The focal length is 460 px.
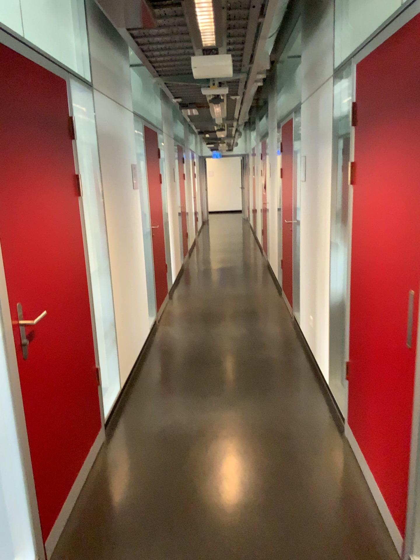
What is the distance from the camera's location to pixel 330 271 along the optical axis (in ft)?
10.3

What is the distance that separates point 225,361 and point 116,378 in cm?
106

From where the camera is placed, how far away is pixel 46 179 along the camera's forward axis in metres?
2.08

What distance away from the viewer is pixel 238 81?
3.58 meters

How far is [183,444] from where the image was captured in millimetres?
2812

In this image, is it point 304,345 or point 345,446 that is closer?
point 345,446

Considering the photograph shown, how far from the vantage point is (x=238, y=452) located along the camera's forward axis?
2.70m

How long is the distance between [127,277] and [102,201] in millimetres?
675

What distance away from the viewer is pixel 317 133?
329 cm

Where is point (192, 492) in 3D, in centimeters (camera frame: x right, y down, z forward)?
(-9, 112, 238)

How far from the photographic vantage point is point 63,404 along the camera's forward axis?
2.24 meters

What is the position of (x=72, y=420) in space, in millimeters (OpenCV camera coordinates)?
(-701, 749, 2377)

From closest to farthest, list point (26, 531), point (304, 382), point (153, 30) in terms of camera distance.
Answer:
point (26, 531) → point (153, 30) → point (304, 382)

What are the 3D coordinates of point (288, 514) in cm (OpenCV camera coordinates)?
(38, 114, 221)

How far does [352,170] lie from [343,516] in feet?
5.59

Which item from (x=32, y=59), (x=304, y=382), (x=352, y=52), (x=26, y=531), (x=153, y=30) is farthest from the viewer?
(x=304, y=382)

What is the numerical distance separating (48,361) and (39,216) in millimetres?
634

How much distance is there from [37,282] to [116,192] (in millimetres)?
1635

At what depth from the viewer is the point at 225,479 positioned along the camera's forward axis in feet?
8.12

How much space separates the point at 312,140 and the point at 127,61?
169 centimetres

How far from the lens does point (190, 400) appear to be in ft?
11.1

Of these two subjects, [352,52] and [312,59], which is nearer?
[352,52]

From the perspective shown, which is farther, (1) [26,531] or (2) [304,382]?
(2) [304,382]
